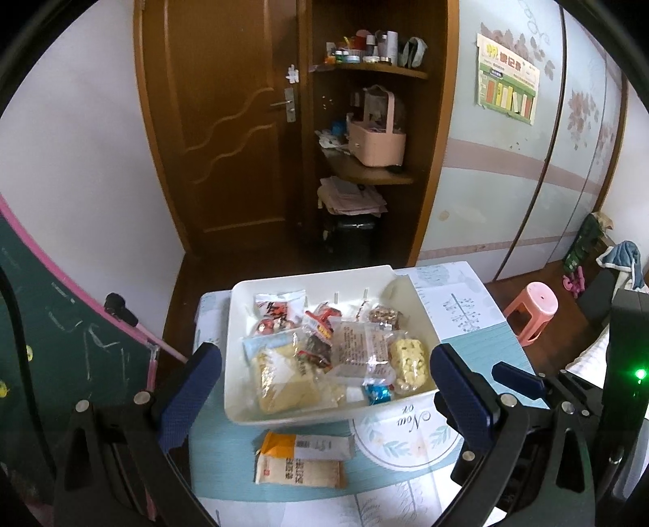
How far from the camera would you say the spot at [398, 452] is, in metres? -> 0.288 metres
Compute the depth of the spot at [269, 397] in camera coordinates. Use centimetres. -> 32.3 centimetres
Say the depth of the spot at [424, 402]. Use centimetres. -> 34.2 centimetres
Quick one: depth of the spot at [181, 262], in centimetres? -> 142.5 centimetres
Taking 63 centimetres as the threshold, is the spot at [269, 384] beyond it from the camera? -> no
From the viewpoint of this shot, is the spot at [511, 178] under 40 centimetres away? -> no
